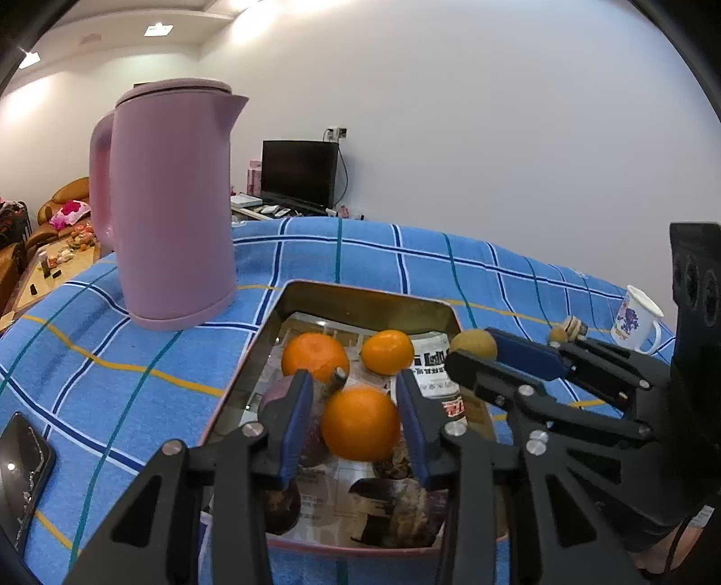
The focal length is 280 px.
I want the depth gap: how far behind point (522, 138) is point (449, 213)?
~0.39 metres
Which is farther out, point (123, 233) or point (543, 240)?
Point (543, 240)
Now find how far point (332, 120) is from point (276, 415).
~1.95 metres
